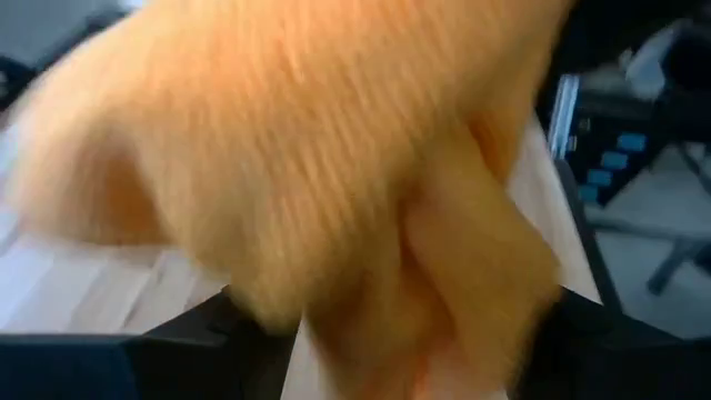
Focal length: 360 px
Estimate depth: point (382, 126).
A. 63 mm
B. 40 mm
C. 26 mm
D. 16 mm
A
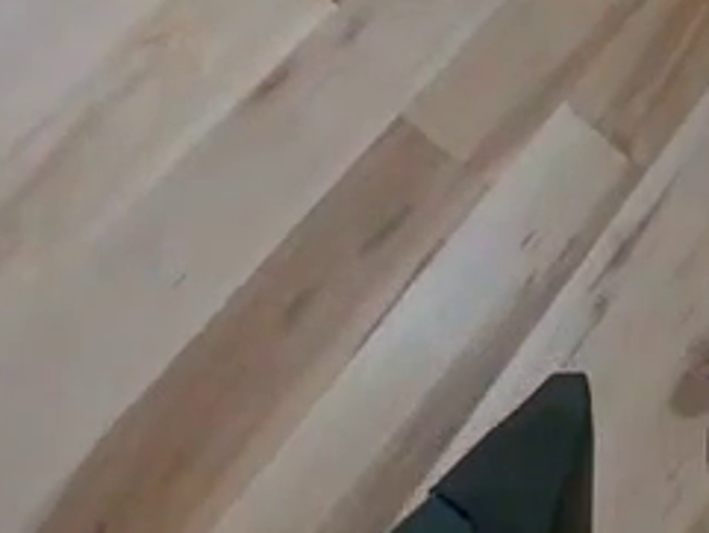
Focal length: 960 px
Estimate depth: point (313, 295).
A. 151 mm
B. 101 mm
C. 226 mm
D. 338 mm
D
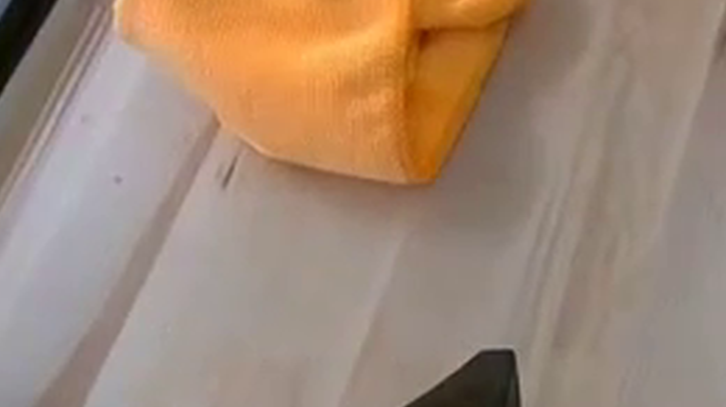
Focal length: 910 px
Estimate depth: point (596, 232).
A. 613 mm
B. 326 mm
B
